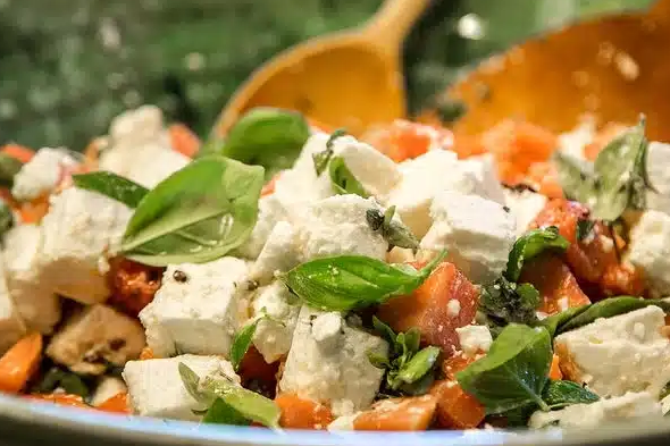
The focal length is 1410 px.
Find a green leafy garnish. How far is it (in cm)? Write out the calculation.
Location: (354, 280)
Endpoints: (287, 285), (444, 258)
Size in the image = √((444 - 287)² + (285 - 258)²) = 159 px
Actual size ≈ 3.4 cm
Depth = focal length · actual size / size in the image = 1410 · 3.4 / 159 = 30.2 cm
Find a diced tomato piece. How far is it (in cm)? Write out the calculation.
Location: (435, 309)
Endpoints: (391, 327), (478, 289)
Size in the image = √((478 - 391)² + (327 - 289)²) = 95 px
Actual size ≈ 2.1 cm
Depth = focal length · actual size / size in the image = 1410 · 2.1 / 95 = 31.2 cm
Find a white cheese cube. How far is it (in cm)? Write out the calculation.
Location: (599, 412)
Endpoints: (529, 423), (658, 403)
Size in the image = √((658 - 529)² + (423 - 403)²) = 131 px
Actual size ≈ 2.7 cm
Depth = focal length · actual size / size in the image = 1410 · 2.7 / 131 = 29.1 cm
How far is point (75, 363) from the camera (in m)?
0.349
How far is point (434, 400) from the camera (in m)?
0.298
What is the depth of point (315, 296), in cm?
30.6
